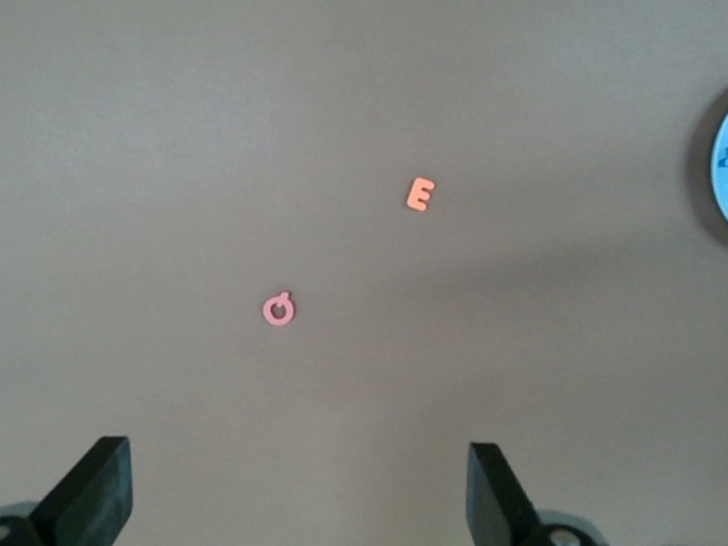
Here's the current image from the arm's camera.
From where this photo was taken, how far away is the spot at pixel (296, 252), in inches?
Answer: 24.4 in
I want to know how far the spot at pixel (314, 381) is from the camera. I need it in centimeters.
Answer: 65.1 cm
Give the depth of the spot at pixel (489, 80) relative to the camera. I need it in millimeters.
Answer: 588 mm
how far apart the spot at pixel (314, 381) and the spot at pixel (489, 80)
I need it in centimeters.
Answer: 37.4 cm
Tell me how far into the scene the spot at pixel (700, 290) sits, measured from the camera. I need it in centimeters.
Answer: 63.9 cm
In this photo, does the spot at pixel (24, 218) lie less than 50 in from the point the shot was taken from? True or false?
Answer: True
